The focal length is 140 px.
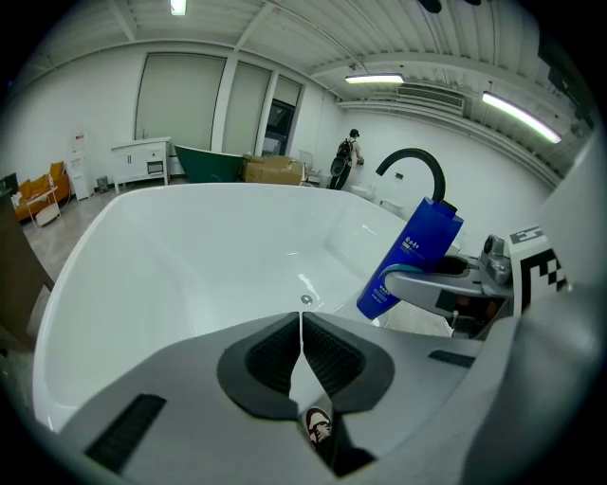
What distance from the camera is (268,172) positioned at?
186.9 cm

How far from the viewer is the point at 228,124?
2.17 m

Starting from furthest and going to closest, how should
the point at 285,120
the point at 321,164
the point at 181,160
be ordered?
the point at 321,164 → the point at 285,120 → the point at 181,160

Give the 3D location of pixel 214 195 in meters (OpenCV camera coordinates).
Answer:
(-0.363, -0.213, 0.547)

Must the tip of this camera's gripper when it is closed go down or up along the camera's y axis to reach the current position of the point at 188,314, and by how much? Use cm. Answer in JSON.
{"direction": "down", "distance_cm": 25.1}

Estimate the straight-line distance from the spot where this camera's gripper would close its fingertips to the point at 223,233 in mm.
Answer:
662

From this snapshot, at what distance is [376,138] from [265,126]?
2.63 meters

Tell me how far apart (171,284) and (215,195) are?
46.1cm

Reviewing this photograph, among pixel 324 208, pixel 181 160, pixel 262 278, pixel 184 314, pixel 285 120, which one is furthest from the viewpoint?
pixel 285 120

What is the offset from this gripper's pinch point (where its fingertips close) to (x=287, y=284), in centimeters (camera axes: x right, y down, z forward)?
(-7.3, 17.7, 69.3)

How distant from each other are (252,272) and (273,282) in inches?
5.48

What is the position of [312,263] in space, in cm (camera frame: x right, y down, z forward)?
(9.4, 13.4, 99.7)

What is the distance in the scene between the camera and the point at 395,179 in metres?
2.70

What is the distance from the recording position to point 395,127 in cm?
232.3

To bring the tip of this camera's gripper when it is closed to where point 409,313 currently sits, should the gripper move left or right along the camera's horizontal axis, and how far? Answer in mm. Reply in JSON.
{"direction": "right", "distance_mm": 883}

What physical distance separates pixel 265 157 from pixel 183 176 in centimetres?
165.2

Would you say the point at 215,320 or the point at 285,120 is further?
the point at 285,120

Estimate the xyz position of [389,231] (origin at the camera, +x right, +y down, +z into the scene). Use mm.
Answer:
(629, -93, 898)

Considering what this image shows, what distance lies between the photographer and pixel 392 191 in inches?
110.32

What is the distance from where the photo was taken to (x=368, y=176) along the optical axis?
3.18 meters

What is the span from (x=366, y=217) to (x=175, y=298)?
4.153 ft

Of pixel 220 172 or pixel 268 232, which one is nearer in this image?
pixel 268 232

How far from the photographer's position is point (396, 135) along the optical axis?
237.9 centimetres

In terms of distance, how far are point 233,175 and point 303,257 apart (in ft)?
7.69

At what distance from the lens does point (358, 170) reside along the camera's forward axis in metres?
3.35

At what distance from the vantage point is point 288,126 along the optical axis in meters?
2.89

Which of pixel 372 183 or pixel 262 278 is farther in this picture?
pixel 372 183
